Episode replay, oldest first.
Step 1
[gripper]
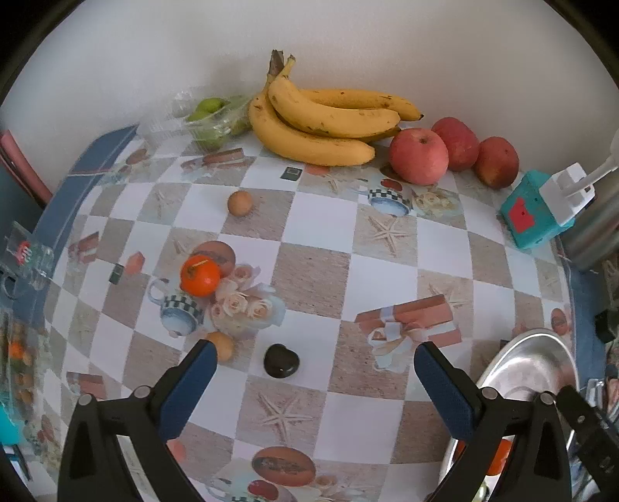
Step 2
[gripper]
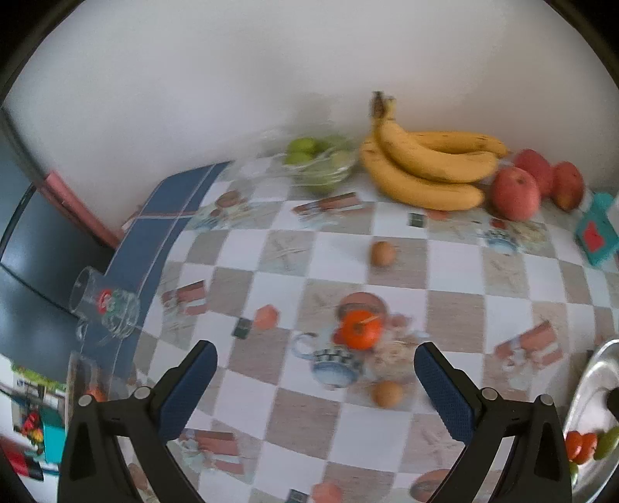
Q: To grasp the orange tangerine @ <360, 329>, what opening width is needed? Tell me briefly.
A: The orange tangerine @ <360, 329> has a width of 0.038 m.
